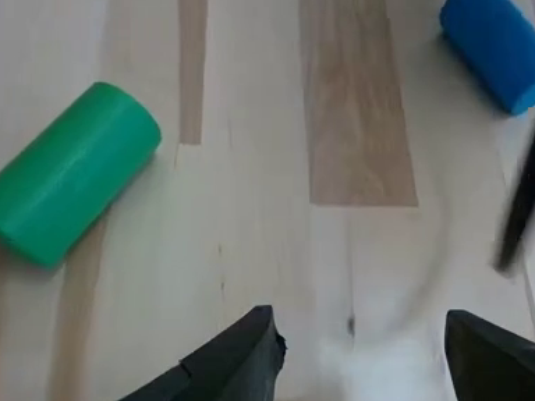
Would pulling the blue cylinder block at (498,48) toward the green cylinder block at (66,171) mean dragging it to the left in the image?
Yes.

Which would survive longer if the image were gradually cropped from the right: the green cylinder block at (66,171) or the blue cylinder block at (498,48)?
The green cylinder block.

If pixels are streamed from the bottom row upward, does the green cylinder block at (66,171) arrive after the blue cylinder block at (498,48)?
No.

